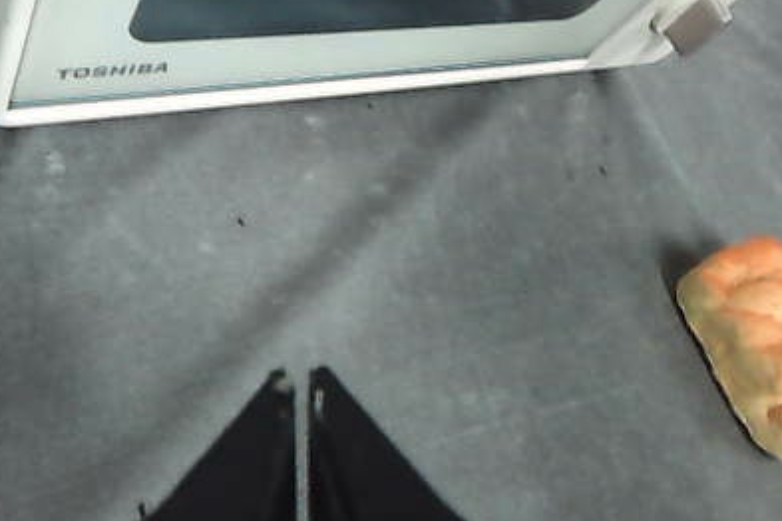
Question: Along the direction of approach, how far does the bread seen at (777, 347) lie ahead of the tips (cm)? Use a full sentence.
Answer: In the gripper's forward direction, the gap from the tips to the bread seen at (777, 347) measures 24.0 centimeters.

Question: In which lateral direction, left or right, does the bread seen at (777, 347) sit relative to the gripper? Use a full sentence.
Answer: To bring the tool in line with the bread seen at (777, 347), nudge it right.

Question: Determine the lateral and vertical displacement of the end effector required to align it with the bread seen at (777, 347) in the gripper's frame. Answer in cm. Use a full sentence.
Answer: In the gripper frame, pointing the fingers straight at the bread seen at (777, 347) calls for a shift of 21.2 centimeters to the right and 14.1 centimeters down.

